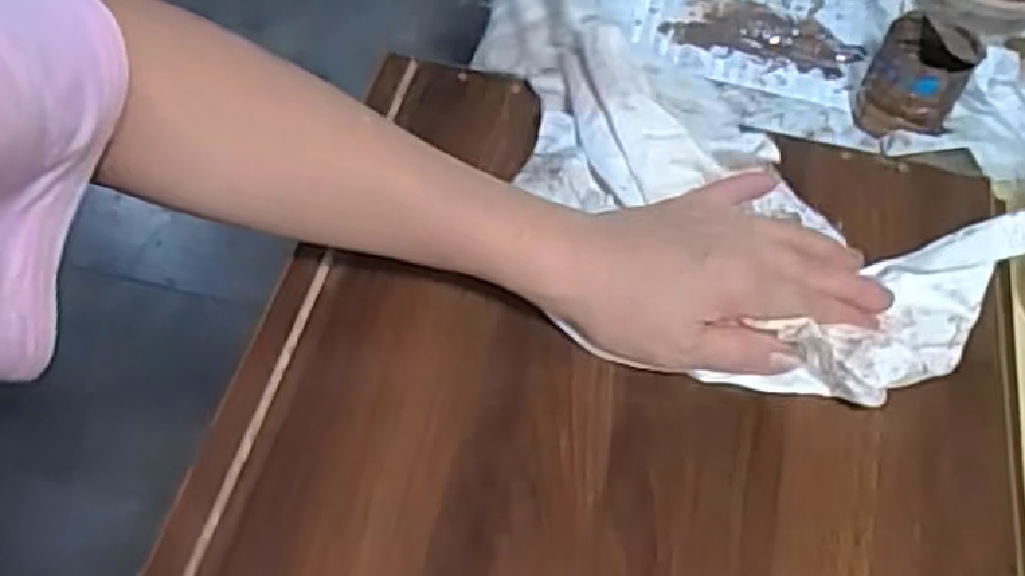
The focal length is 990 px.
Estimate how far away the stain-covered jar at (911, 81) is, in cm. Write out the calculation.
Edge pixels: (944, 19), (876, 138)
Actual size ≈ 10.0 cm
Apparent size = √((944 - 876)² + (138 - 19)²) = 137 px
Distance from the camera = focal length · actual size / apparent size = 990 · 10.0 / 137 = 72.3 cm
